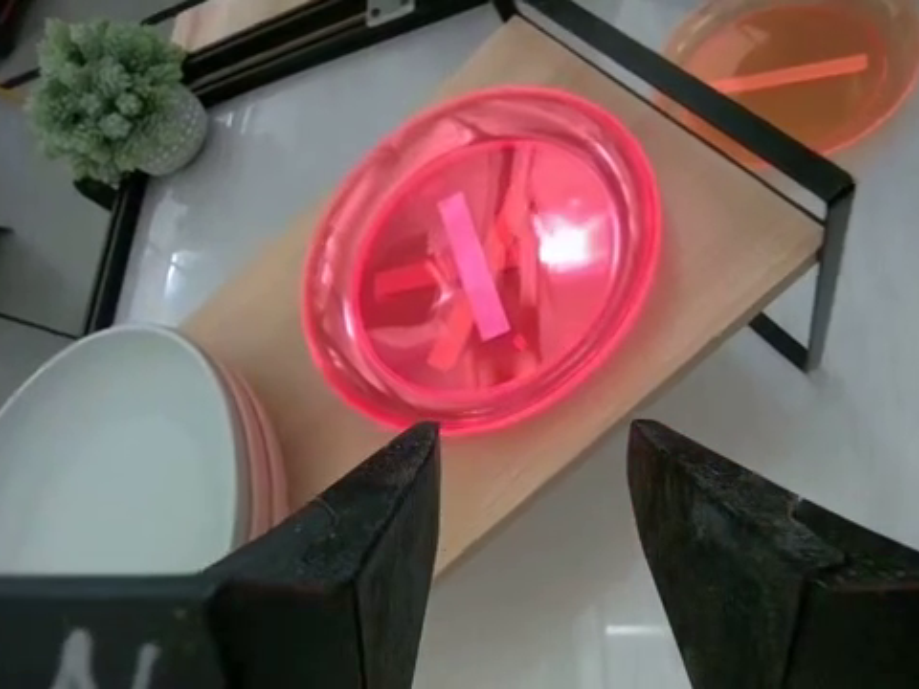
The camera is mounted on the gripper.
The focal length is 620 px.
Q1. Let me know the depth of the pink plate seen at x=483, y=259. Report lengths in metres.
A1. 0.265

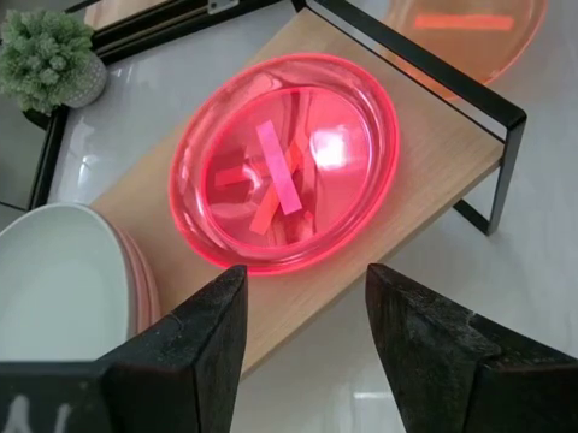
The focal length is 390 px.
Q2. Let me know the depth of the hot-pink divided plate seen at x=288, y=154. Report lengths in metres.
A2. 0.263

